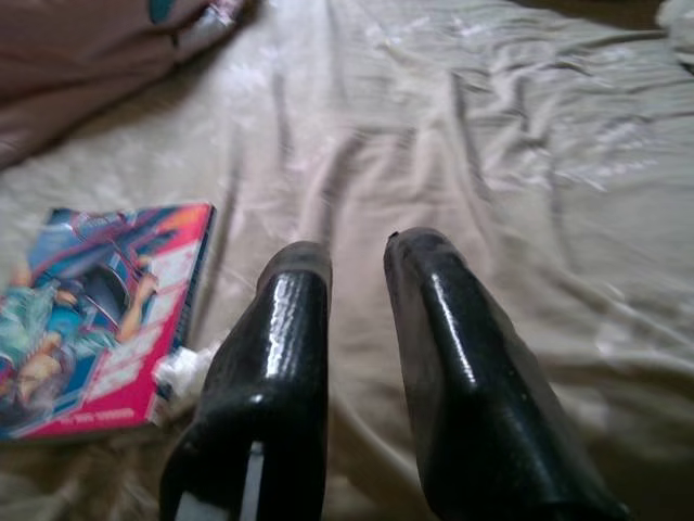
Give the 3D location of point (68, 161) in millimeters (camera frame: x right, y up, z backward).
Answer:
(-312, 108, -489)

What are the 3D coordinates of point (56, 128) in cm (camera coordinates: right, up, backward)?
(-34.6, 15.4, -52.0)

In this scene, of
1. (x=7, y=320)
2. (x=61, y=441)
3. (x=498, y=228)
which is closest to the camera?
(x=61, y=441)

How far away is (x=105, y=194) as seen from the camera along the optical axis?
0.445m

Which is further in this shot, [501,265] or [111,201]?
[111,201]

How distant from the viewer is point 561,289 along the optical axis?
0.338 metres

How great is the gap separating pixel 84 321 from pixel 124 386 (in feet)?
0.246

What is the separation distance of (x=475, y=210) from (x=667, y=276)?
162 mm

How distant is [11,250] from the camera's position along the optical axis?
390mm

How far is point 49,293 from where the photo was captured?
341 mm

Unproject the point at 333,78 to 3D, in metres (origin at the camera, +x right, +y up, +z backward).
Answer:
(-0.017, 0.249, -0.607)

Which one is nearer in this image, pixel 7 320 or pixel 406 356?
pixel 406 356

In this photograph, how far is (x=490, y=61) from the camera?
643 mm

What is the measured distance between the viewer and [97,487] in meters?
0.263

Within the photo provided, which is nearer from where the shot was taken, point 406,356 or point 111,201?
point 406,356

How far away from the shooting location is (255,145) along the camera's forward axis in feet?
1.632

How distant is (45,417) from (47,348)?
0.054m

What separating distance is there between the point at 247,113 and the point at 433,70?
271mm

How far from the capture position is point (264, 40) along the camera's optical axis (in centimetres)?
69.9

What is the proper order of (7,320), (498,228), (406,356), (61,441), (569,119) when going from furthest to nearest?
(569,119), (498,228), (7,320), (61,441), (406,356)

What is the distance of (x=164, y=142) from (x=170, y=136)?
1.4 centimetres

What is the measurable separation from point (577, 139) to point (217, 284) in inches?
16.88

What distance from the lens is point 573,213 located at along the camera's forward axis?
1.326ft
